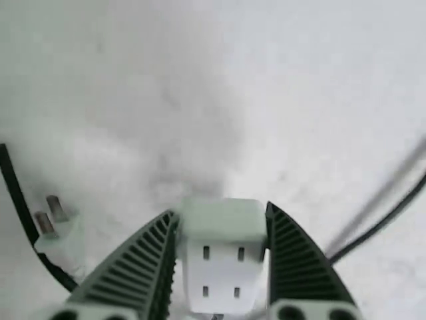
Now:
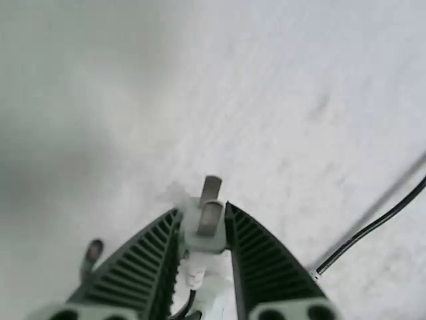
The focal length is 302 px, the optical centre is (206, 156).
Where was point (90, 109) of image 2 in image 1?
out of view
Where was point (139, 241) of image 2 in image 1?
on the gripper
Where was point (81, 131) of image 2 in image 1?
out of view
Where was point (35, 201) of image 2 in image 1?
out of view
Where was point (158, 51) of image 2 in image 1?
out of view
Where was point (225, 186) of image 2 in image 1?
hidden
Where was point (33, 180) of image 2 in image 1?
out of view
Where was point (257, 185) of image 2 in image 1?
hidden
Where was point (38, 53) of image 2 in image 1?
out of view
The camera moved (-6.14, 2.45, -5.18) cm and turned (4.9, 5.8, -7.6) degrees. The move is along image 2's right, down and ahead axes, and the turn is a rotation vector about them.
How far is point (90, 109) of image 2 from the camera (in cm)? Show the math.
Same point in image 1: out of view, so can't triangulate
Depth by eye ≈ 16.5 cm
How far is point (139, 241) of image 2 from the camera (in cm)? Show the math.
Same point in image 1: it moves with the camera, so can't triangulate
Depth by eye ≈ 10.2 cm
